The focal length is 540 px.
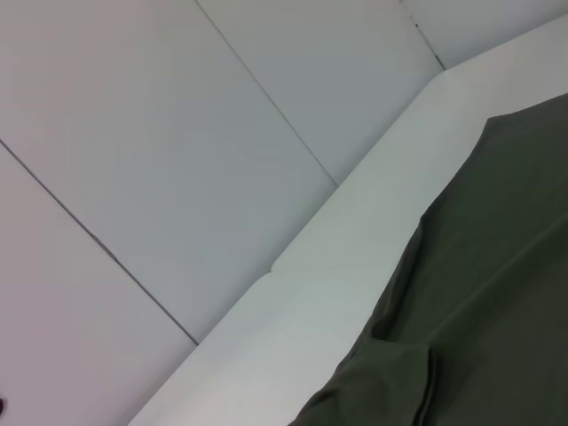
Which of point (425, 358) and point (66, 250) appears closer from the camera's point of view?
point (425, 358)

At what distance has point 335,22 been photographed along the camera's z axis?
1032 millimetres

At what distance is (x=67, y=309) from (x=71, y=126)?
0.260m

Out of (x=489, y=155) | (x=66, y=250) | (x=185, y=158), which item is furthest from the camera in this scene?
(x=185, y=158)

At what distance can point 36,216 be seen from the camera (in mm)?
747

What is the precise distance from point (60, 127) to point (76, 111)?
0.109 feet

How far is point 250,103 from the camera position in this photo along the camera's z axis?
934 millimetres

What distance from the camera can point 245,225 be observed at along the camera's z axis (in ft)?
2.996

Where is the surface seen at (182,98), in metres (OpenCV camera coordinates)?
(-0.172, -0.188, 0.870)

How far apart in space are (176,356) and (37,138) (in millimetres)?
378

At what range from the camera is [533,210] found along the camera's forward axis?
509 mm

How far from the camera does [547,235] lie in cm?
46.1

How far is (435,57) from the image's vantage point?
113.7 centimetres

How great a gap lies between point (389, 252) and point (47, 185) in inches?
18.85

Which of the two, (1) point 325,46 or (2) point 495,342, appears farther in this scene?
(1) point 325,46

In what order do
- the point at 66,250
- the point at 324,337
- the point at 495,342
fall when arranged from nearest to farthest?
the point at 495,342 → the point at 324,337 → the point at 66,250

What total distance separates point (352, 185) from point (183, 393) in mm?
439

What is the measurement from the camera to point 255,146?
3.064 ft

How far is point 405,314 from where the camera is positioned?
512 millimetres

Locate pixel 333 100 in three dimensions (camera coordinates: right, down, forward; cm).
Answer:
(8.4, -21.8, 102.4)

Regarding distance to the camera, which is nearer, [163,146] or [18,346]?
[18,346]

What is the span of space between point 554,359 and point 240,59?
28.58 inches

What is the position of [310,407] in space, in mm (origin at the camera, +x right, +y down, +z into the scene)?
(18, 163, 458)
